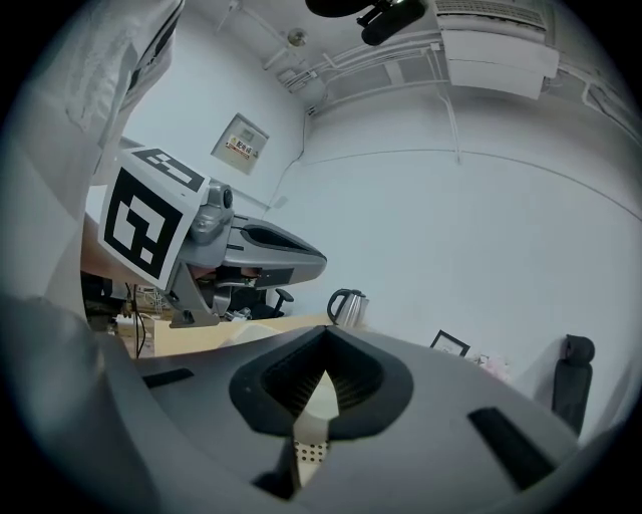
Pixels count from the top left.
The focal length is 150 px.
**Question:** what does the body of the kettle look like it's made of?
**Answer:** it looks like shiny metal, probably stainless steel.

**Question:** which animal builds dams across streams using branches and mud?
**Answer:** beavers are the ones that build dams like that.

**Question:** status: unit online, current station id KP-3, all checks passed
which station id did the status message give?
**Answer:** the station id is KP-3.

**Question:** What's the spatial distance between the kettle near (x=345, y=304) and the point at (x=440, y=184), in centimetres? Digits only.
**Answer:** 100.8

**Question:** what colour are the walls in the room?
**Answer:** white

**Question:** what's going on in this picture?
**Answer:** it's a fisheye view from a gripper in a white-walled room, with a second device carrying black and white square markers on the left and a kettle on a table behind.

